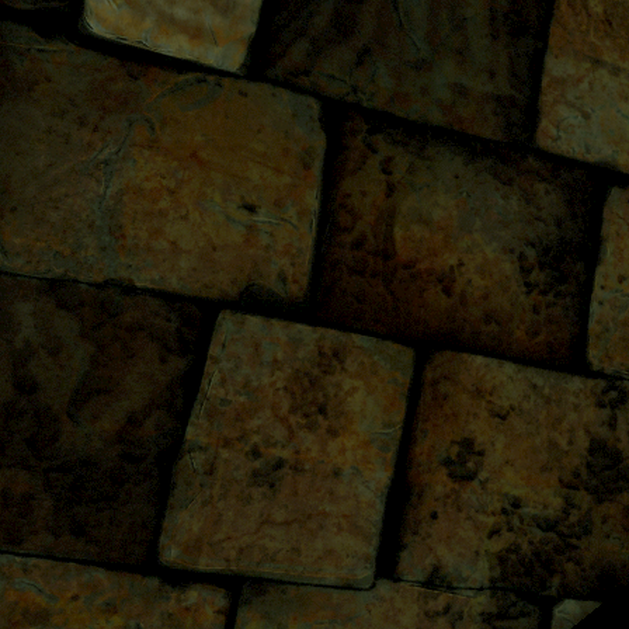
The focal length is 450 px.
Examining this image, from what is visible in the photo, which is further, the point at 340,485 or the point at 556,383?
the point at 556,383

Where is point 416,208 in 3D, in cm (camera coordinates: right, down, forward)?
(31, -31, 132)

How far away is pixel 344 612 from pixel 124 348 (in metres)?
0.91

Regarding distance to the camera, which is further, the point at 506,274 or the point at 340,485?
the point at 506,274

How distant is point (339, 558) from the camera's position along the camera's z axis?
3.94ft

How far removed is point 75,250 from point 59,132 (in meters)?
0.31

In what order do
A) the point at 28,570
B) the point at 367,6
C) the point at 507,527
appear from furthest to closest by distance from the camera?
1. the point at 367,6
2. the point at 507,527
3. the point at 28,570

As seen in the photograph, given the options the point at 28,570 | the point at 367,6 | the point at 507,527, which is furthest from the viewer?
the point at 367,6

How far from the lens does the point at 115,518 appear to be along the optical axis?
45.3 inches

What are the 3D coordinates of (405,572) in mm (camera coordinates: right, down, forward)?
(254, 717, 1218)

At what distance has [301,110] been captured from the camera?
1309 millimetres

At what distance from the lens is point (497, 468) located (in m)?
1.28

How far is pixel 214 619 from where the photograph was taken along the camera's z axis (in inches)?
45.4

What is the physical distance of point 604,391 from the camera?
1.34m

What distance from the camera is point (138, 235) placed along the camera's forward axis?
122cm

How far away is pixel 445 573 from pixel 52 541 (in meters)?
1.03

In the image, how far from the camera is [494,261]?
134 cm

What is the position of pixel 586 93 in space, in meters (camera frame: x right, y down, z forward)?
(0.89, -0.72, 1.43)

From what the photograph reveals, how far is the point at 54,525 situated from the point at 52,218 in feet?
2.51

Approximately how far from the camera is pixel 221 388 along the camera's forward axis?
1.21 metres

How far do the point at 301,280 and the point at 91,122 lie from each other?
0.68 meters

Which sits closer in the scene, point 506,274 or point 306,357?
point 306,357

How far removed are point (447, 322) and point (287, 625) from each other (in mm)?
929
